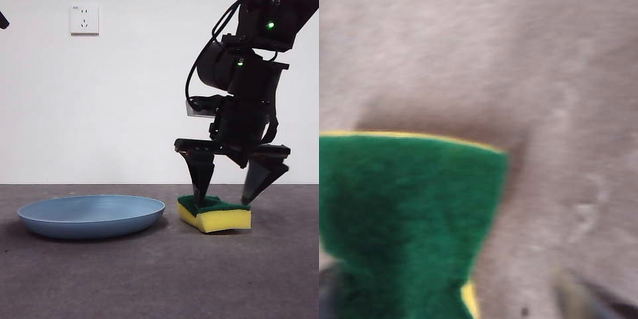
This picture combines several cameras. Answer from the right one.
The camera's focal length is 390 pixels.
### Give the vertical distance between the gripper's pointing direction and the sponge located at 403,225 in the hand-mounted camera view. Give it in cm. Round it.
2 cm up

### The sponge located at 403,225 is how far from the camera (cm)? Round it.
13 cm

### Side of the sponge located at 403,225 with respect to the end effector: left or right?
left

